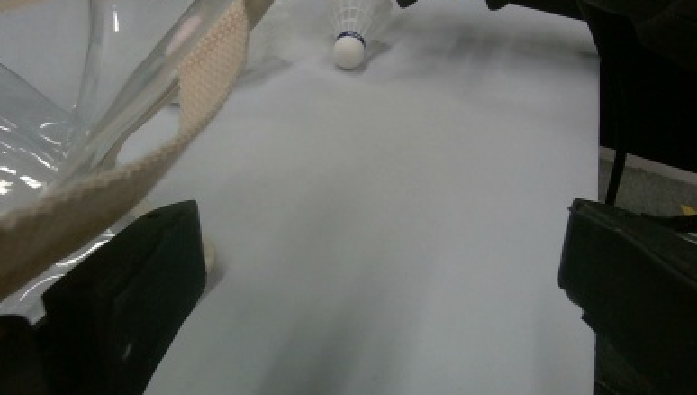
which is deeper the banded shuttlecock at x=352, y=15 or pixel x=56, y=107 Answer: The banded shuttlecock at x=352, y=15
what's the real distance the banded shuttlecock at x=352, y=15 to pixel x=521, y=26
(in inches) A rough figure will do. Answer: ~9 inches
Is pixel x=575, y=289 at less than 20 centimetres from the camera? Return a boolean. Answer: True
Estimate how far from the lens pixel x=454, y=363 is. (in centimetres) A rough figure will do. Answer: ~15 centimetres
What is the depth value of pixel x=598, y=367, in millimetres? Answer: ~155 millimetres
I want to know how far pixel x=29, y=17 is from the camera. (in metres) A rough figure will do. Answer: ~0.34 metres
